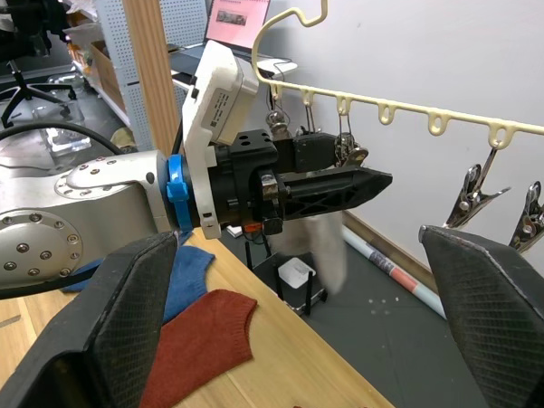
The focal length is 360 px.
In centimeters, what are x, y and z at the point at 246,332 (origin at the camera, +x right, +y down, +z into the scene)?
(-2.7, 13.7, 37.7)

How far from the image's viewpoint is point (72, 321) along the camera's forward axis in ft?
0.204

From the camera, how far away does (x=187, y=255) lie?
46.1 centimetres

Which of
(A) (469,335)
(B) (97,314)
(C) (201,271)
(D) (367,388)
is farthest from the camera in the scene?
(C) (201,271)

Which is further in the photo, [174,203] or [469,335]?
[174,203]

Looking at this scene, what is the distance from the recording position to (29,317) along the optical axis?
39.4 cm

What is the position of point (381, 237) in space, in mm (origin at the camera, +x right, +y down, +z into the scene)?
(393, 119, 1266)

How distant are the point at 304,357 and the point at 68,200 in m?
0.268

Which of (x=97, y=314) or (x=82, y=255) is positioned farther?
(x=82, y=255)

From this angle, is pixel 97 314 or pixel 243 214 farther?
pixel 243 214

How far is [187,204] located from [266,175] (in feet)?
0.169

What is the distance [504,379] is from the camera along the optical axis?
0.070 metres

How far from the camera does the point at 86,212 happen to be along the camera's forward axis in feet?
0.640

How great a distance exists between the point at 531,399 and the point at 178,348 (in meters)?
0.344

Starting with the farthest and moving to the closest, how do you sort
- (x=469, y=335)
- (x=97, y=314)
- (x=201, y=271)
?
(x=201, y=271), (x=469, y=335), (x=97, y=314)

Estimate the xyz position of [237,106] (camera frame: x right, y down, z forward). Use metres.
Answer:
(-0.019, -0.053, 0.189)

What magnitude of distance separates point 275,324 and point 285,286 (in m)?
0.751

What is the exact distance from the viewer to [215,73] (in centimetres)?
17.5

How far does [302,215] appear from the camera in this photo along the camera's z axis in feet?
0.740

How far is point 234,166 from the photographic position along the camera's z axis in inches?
8.30

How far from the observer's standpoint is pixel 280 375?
34.0cm

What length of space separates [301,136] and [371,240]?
3.669 feet

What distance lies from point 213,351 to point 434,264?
307 millimetres
